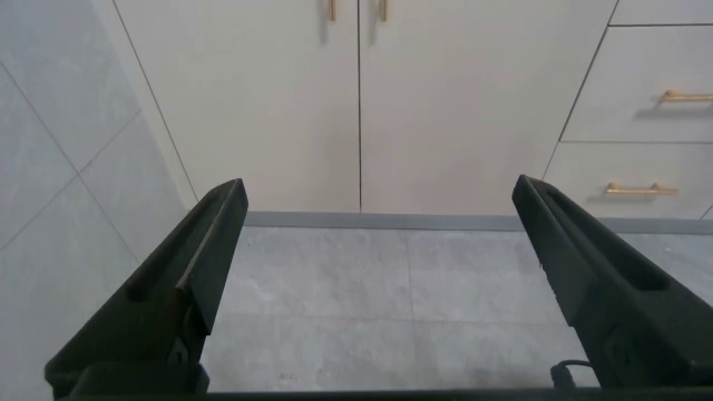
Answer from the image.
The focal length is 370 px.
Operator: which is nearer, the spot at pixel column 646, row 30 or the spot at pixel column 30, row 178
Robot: spot at pixel column 30, row 178
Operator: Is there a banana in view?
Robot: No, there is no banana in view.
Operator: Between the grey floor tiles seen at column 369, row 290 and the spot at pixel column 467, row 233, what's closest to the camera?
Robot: grey floor tiles seen at column 369, row 290
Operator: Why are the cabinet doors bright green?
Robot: The cabinet doors are actually white or off-white, not green.
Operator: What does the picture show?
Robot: A black two-jawed gripper is open in front of white cabinets with gold-coloured handles, above a grey tiled floor.
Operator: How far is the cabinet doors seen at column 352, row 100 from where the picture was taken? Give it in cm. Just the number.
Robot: 69.0
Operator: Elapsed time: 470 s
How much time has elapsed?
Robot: 470 seconds have elapsed.
